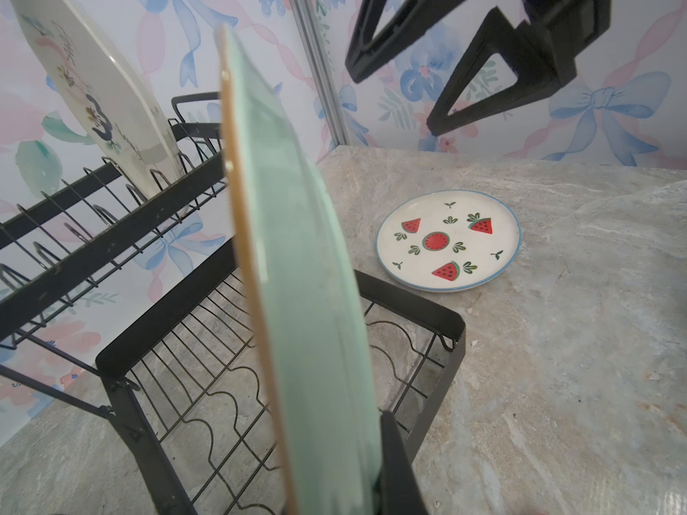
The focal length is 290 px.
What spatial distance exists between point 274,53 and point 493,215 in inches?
22.57

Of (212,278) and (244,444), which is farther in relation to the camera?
(212,278)

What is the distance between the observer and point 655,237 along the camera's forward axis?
0.347m

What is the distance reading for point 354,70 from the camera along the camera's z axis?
0.499 feet

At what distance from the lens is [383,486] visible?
0.064m

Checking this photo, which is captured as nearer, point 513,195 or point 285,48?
point 513,195

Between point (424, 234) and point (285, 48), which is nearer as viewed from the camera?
point (424, 234)

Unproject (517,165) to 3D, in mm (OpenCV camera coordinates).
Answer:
(317, -155, 519)

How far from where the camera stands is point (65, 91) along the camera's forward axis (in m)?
0.308

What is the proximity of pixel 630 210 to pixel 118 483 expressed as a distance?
0.731 metres

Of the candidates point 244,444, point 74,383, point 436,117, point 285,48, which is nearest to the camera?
point 436,117

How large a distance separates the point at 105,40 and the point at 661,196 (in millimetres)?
619

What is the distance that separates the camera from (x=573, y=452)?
0.785 ft

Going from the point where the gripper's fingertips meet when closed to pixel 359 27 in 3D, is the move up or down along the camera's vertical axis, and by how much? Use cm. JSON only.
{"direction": "up", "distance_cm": 15.9}

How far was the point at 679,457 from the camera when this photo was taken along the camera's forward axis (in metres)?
0.218

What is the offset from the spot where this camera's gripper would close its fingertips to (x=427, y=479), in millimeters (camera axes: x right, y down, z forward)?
(76, 137, 165)

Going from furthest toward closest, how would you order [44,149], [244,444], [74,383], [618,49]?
[74,383] → [44,149] → [618,49] → [244,444]

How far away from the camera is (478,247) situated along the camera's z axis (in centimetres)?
41.0

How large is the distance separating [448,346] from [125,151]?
420 mm

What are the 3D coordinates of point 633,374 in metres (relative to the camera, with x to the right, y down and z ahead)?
(0.275, 0.103, 0.263)

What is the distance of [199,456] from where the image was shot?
0.312 m

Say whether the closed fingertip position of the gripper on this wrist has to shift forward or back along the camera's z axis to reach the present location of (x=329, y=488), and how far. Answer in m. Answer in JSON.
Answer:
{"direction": "back", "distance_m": 0.040}

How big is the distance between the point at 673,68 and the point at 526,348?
1.400 feet

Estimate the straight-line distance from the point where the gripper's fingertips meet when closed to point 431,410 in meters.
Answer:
0.195

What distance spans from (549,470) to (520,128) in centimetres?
53.9

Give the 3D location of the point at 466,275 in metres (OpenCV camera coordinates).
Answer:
(0.166, 0.023, 0.384)

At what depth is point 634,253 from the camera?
13.44 inches
